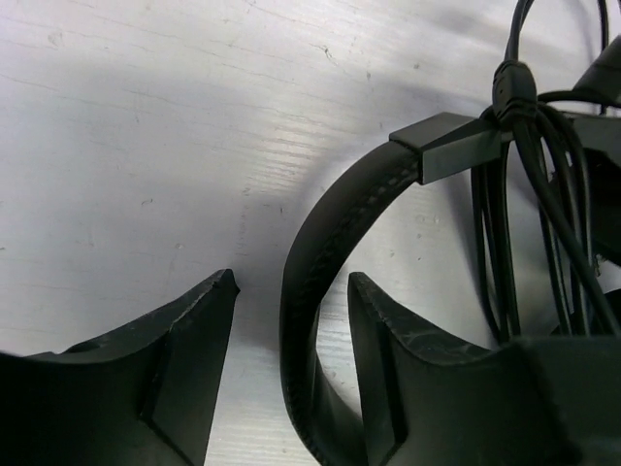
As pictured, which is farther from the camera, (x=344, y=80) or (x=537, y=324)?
(x=537, y=324)

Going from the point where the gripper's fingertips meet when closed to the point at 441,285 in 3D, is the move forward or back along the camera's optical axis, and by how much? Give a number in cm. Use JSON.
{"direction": "forward", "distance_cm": 2.2}

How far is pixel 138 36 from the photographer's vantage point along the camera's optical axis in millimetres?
131

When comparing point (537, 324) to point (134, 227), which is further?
point (537, 324)

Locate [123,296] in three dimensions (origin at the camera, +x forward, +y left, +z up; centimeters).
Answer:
(14.8, 7.0, -2.3)

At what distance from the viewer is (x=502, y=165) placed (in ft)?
0.462

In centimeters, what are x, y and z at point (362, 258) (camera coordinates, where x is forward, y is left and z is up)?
(16.2, -2.5, -0.9)

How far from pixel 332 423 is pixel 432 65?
149 mm

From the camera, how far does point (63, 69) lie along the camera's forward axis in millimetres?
129

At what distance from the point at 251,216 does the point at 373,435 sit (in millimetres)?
90

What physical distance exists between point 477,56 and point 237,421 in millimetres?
185

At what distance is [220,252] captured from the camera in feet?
0.496

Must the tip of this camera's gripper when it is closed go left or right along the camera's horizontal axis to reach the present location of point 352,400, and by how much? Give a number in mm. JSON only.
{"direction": "right", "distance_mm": 28}

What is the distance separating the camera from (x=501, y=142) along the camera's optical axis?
119mm

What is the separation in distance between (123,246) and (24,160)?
44 mm

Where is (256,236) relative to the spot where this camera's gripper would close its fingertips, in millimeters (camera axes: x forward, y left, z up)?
(3, 13, 17)

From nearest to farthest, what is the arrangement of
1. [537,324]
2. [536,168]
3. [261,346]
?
[536,168], [261,346], [537,324]

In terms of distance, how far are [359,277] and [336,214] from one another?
32 mm

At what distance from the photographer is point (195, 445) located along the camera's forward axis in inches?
3.85

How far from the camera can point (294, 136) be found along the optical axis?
0.483 feet

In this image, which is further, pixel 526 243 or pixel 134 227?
pixel 526 243

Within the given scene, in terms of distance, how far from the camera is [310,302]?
4.34 inches

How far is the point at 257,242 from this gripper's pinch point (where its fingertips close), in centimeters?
2.0

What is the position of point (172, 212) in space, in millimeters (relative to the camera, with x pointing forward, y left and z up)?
(145, 50, 9)

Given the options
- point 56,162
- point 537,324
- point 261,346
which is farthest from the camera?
point 537,324

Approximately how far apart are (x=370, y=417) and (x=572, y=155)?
101 mm

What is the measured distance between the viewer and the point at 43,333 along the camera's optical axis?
145 millimetres
